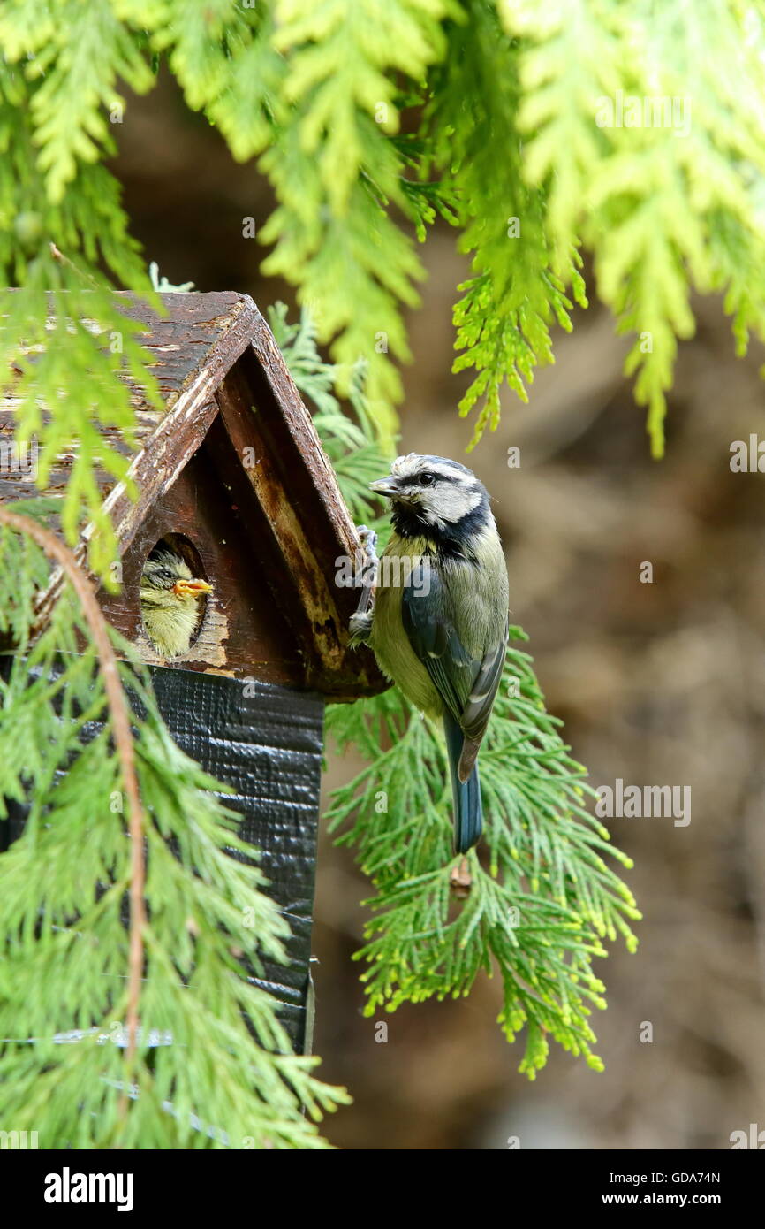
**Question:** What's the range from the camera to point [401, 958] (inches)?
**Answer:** 26.5 inches

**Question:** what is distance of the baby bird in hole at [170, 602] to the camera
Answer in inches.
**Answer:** 23.5 inches

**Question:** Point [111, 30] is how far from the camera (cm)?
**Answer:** 42.7 centimetres

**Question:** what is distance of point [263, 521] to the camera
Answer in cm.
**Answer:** 59.7 centimetres

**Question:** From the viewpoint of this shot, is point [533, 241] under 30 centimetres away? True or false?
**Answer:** false

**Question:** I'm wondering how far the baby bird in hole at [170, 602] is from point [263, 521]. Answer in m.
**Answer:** 0.037 metres

